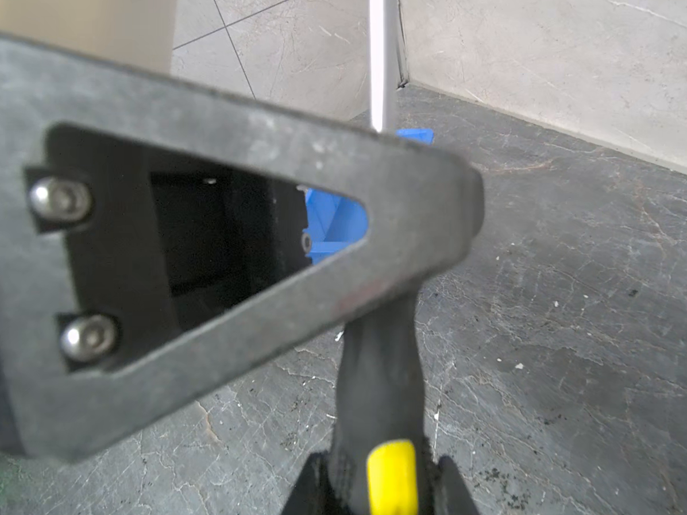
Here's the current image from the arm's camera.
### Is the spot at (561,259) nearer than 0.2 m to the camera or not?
No.

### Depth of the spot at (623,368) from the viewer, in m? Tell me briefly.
The range from the camera to the spot at (623,368) is 0.273 m.

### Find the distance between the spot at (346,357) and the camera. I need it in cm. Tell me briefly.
Seen from the camera, the spot at (346,357) lies at a depth of 7.2 cm.

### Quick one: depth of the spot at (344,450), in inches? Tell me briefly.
The spot at (344,450) has a depth from the camera of 2.7 in.

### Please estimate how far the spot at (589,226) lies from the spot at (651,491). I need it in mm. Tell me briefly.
The Euclidean distance from the spot at (589,226) to the spot at (651,491) measures 229 mm.

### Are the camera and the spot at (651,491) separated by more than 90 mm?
Yes.

